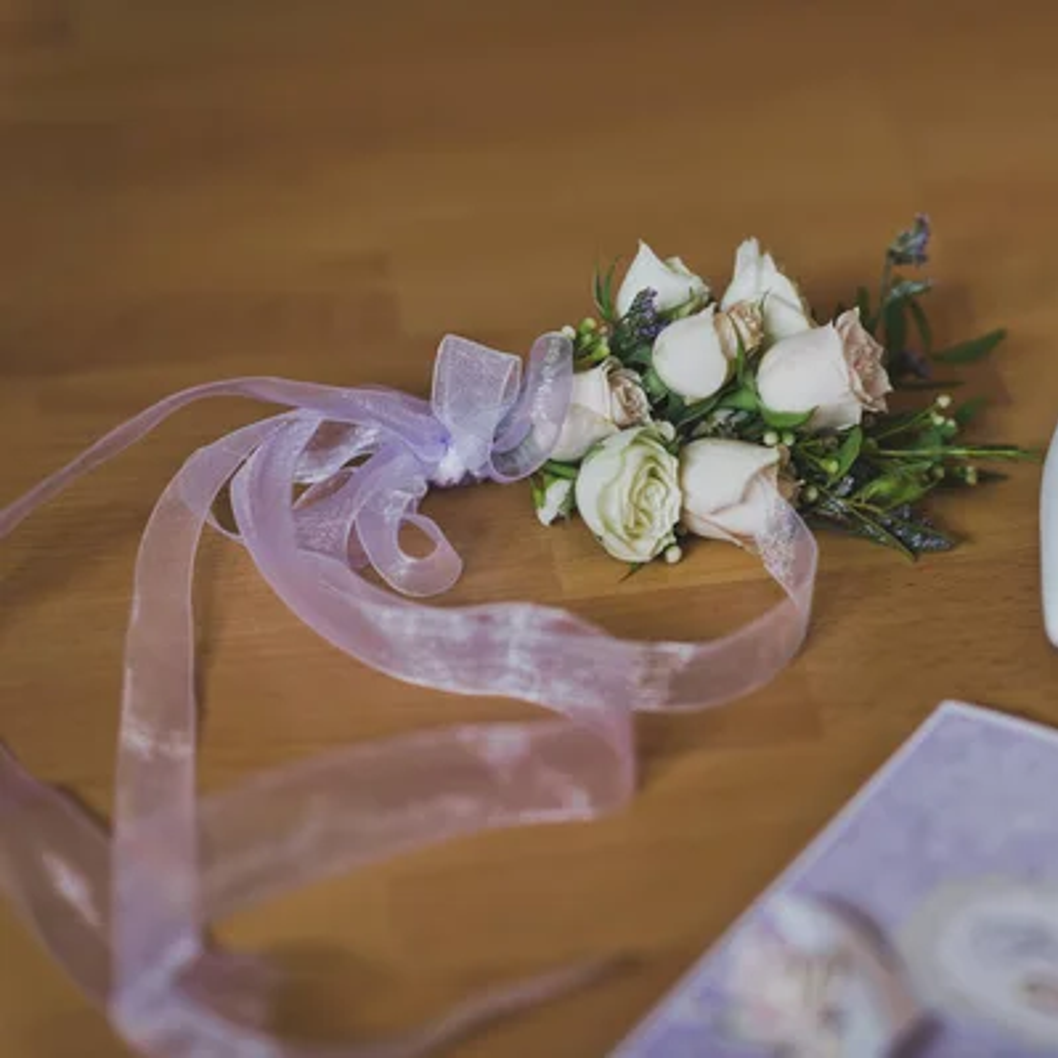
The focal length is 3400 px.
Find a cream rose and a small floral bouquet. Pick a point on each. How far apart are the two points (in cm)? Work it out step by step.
Cream rose: pixel (629, 494), depth ≈ 79.7 cm
Small floral bouquet: pixel (754, 409), depth ≈ 81.8 cm
Offset in the image plane ≈ 3.6 cm
Depth offset = 81.8 - 79.7 = 2.1 cm
Total distance = √(offset in the image plane² + depth offset²) = √(3.6² + 2.1²) = 4.2 cm
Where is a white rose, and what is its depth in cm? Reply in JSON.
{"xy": [825, 375], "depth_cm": 80.3}
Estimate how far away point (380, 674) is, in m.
0.786
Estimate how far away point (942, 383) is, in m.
0.866
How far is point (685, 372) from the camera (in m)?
0.806
